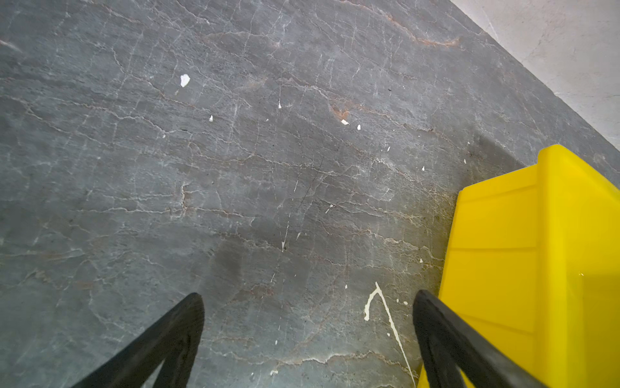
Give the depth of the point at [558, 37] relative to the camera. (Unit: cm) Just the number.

28.9

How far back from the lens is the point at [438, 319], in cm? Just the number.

7.7

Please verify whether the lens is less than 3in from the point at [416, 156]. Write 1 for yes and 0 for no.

0

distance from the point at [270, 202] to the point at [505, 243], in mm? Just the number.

160

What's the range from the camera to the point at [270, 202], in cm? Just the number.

15.5

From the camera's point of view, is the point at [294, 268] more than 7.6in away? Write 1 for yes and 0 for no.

0

